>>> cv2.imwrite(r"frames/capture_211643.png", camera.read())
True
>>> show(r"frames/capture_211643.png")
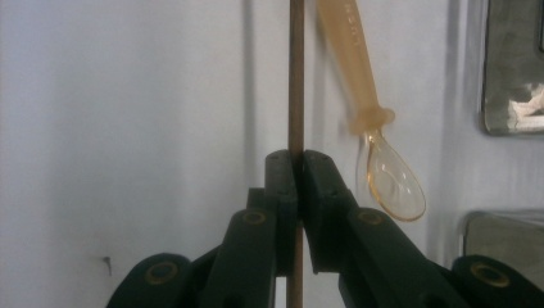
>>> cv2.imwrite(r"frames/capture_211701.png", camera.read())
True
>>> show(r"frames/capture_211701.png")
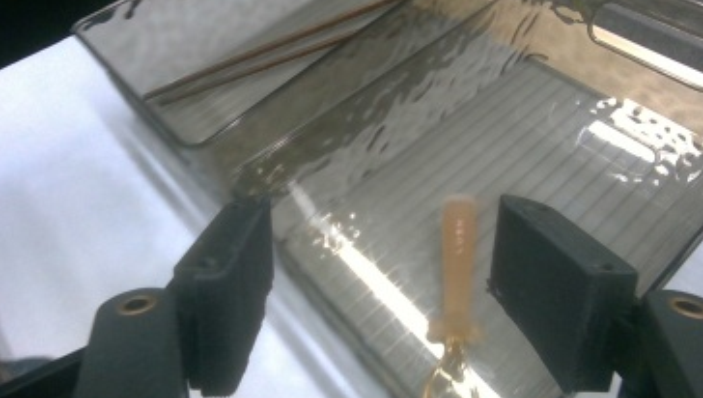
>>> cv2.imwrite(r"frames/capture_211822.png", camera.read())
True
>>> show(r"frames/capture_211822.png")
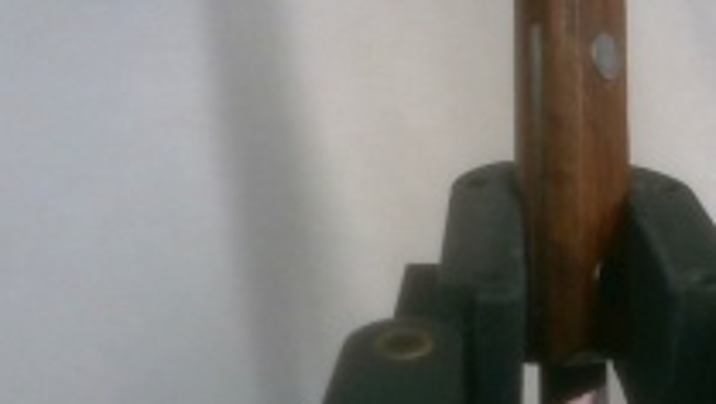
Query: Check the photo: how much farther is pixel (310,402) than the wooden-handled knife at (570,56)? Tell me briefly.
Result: Looks like 6.3 centimetres.
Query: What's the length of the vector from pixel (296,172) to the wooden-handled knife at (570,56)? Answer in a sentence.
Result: The distance is about 8.7 centimetres.
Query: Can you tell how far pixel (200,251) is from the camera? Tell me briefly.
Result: Roughly 15.5 centimetres.
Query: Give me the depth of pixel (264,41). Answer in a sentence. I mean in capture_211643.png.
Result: Pixel (264,41) sits about 14.4 centimetres away.
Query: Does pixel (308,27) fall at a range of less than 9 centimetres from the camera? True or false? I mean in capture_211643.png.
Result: false
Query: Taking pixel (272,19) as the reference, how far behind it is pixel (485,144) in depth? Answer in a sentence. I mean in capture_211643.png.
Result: Pixel (485,144) sits 2.4 centimetres further back.
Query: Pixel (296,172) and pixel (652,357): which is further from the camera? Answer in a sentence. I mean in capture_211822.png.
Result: Pixel (296,172) is further.
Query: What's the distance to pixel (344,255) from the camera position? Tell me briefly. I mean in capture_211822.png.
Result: Close to 16.1 centimetres.
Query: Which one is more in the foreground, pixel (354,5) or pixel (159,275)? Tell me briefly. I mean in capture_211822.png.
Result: Looks like pixel (159,275).
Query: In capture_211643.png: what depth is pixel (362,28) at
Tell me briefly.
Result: 15.0 centimetres from the camera.
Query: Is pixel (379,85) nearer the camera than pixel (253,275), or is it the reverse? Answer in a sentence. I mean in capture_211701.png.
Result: It's pixel (253,275).
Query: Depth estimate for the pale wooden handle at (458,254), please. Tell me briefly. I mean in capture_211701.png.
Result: Looks like 22.9 centimetres.
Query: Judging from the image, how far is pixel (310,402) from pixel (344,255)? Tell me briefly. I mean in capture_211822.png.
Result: Best guess: 3.0 centimetres.
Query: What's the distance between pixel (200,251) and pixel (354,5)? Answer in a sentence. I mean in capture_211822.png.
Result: It comes to 7.0 centimetres.
